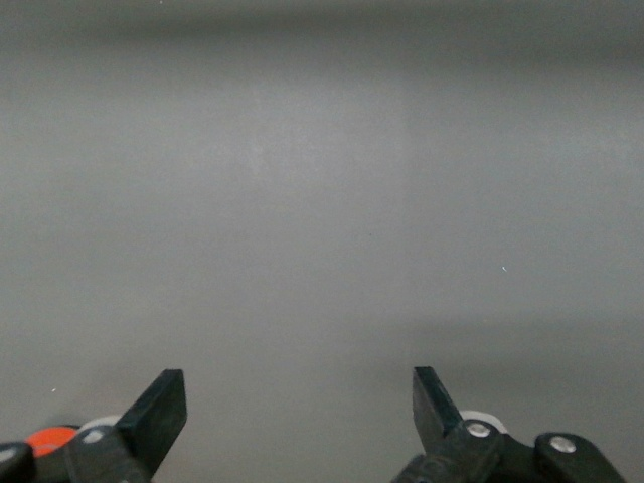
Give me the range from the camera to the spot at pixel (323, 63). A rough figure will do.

Maybe 543 millimetres.

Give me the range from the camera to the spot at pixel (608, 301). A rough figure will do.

Maybe 528 millimetres.

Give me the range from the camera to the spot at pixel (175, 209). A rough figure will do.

Maybe 578 millimetres.

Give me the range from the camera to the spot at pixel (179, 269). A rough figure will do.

Maybe 584 millimetres.

